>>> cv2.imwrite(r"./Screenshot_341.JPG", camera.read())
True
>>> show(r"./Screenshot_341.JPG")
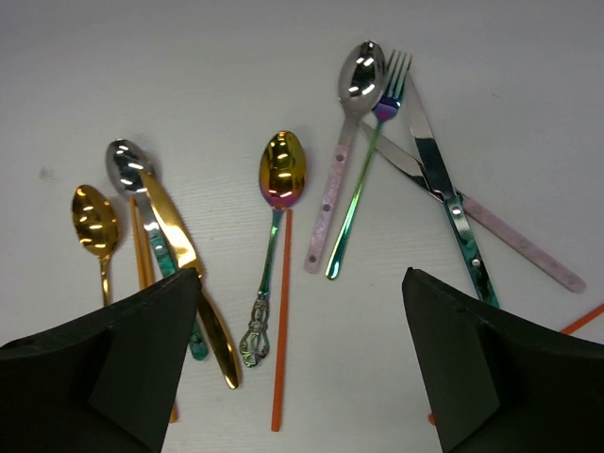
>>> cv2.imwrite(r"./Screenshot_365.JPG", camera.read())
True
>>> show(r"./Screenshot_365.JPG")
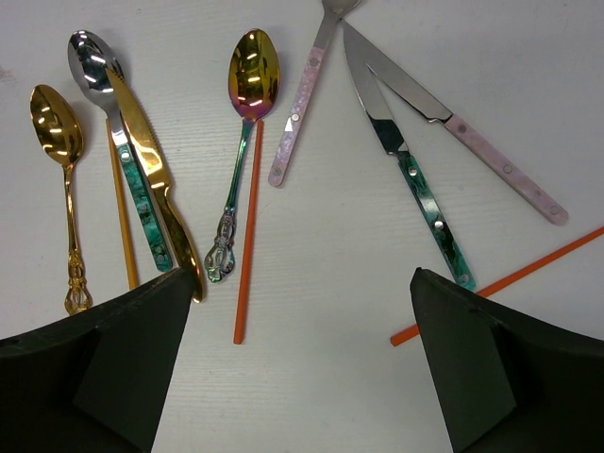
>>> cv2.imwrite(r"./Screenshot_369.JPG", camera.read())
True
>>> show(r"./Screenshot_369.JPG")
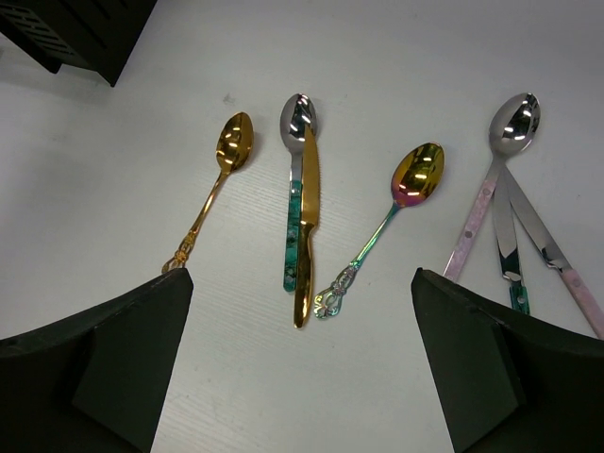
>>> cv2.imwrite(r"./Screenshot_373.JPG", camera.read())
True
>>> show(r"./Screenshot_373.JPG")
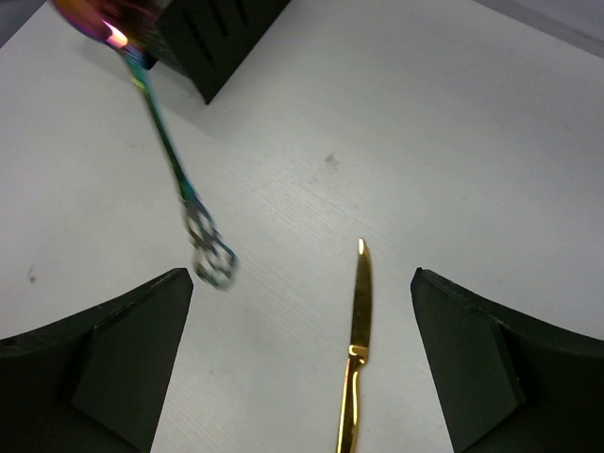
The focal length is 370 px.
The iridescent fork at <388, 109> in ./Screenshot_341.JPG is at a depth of 33.5 centimeters.
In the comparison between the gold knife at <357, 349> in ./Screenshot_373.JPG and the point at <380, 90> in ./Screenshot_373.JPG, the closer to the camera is the gold knife at <357, 349> in ./Screenshot_373.JPG.
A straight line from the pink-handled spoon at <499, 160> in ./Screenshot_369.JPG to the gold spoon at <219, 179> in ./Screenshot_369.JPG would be 29.3 centimeters long.
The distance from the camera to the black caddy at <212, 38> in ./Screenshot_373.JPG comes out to 38.3 centimeters.
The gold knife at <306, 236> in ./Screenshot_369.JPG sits 38.0 centimeters from the camera.
